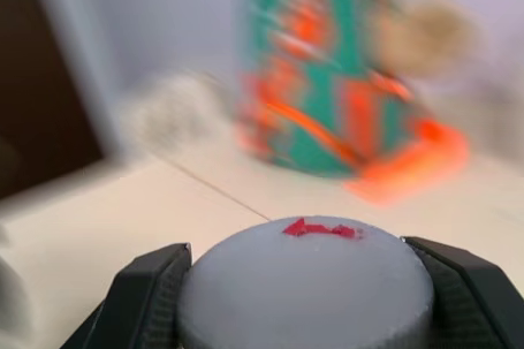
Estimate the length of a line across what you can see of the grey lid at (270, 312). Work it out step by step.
True size ~ 4.4 cm
Endpoints: (179, 312), (431, 312)
Size in the image = 431 - 179 = 252 px
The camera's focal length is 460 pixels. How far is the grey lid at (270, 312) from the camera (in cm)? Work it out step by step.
Depth = focal length * true size / size in the image = 460 * 4.4 / 252 = 8.0 cm
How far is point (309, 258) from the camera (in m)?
0.092
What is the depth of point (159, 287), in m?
0.076
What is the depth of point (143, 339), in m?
0.065
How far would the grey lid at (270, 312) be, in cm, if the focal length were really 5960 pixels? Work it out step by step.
Depth = focal length * true size / size in the image = 5960 * 4.4 / 252 = 104.1 cm
